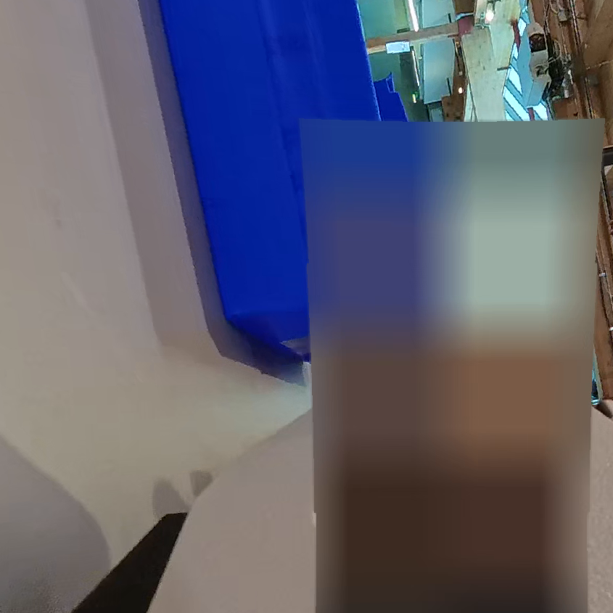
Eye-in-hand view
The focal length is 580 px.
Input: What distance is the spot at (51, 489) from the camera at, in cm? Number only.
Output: 16.3
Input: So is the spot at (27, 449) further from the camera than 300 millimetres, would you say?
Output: No.
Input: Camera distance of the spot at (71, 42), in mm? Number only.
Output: 260
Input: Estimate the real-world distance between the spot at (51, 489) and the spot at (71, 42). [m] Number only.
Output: 0.167
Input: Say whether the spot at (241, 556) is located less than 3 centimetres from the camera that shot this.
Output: No.
